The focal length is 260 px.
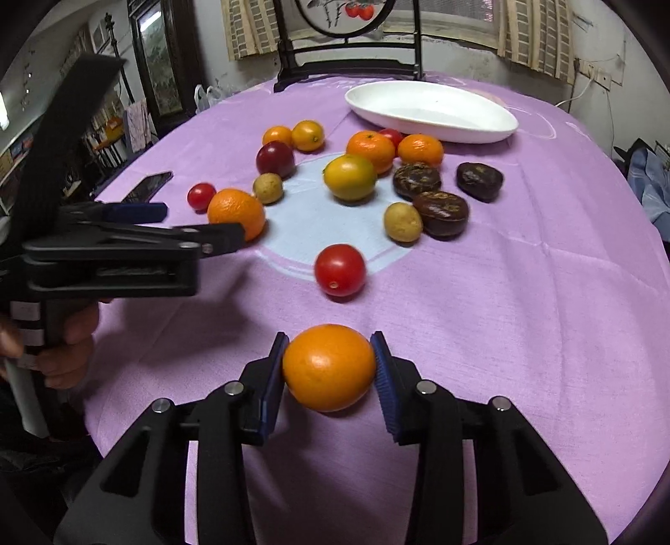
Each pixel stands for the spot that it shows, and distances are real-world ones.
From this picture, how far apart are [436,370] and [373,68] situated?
627mm

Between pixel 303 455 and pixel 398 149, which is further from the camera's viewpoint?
pixel 398 149

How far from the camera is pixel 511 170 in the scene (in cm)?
21.6

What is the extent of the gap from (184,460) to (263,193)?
19.5cm

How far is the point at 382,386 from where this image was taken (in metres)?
0.086

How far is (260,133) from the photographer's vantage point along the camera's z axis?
32.4 cm

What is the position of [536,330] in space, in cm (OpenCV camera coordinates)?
(12.0, 3.3, 11.3)

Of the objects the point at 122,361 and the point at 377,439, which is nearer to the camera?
the point at 377,439

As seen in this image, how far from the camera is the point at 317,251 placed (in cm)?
17.3

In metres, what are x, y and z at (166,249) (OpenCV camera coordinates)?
(-0.059, -0.009, 0.078)

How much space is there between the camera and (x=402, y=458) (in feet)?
0.295

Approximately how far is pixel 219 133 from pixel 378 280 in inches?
14.86

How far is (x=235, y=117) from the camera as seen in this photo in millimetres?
394

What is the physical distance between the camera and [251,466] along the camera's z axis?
9.3 centimetres

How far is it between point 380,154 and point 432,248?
0.098m

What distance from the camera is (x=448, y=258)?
15.7 centimetres

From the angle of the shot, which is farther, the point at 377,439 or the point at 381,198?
the point at 381,198

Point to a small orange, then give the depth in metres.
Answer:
(330, 367), 0.086 metres
